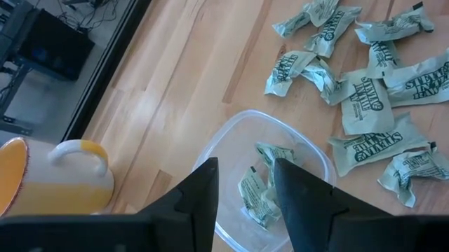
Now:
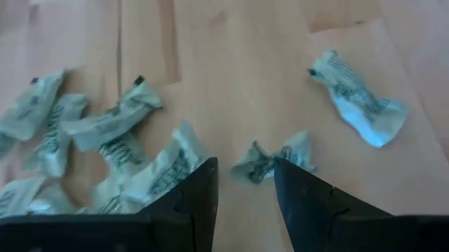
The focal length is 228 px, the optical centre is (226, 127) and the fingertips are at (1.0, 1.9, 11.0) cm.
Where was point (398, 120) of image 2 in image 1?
out of view
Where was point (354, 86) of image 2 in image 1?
out of view
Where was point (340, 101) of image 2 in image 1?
out of view
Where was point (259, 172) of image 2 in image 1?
out of view
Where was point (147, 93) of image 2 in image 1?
[423, 16]
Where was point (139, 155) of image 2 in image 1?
[395, 60]
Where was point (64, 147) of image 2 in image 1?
[335, 40]
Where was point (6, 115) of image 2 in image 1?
[310, 8]
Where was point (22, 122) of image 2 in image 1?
[316, 14]
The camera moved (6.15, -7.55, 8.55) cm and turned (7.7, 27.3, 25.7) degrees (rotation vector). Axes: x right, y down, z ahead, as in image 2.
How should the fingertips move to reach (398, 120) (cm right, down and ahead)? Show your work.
In image 1: out of view, so can't triangulate
Depth ≈ 11.8 cm
Right of the camera = (x - centre x) · depth / focal length = (398 - 226) · 11.8 / 228 = 8.9 cm
Down from the camera = (y - centre y) · depth / focal length = (120 - 127) · 11.8 / 228 = -0.4 cm
From the fingertips = (right, down, depth) - fingertips = (8.9, -0.4, 11.8) - (1.0, 1.9, 11.0) = (7.9, -2.3, 0.8) cm
Would the fingertips close on that exact spot? no
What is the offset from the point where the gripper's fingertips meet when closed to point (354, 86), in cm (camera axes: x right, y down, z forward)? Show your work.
In image 1: out of view, so can't triangulate
Depth ≈ 12.0 cm
Right of the camera = (x - centre x) · depth / focal length = (354 - 226) · 12.0 / 228 = 6.7 cm
Down from the camera = (y - centre y) · depth / focal length = (86 - 127) · 12.0 / 228 = -2.2 cm
From the fingertips = (right, down, depth) - fingertips = (6.7, -2.2, 12.0) - (1.0, 1.9, 11.0) = (5.7, -4.1, 1.0) cm
Would the fingertips close on that exact spot? no
